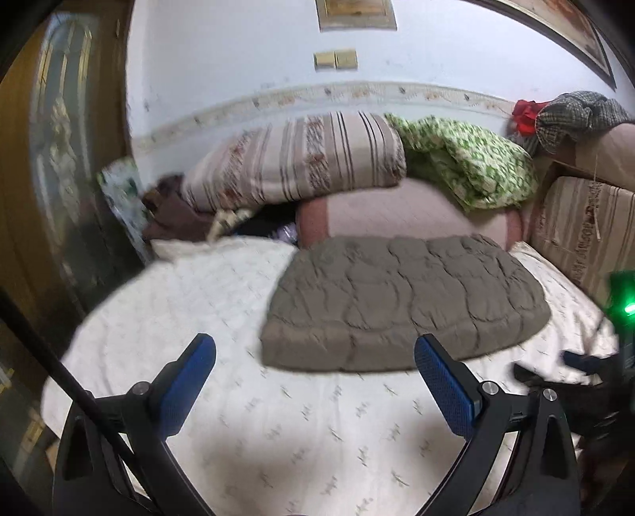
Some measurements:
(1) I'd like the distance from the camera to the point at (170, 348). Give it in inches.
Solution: about 16.0 in
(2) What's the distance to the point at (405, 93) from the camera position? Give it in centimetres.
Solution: about 74.6 cm
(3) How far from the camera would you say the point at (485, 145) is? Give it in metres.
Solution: about 0.540 m
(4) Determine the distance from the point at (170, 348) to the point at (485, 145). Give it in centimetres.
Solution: about 97.2 cm
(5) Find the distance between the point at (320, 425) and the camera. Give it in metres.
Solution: about 0.276 m
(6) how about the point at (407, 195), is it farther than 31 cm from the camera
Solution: yep
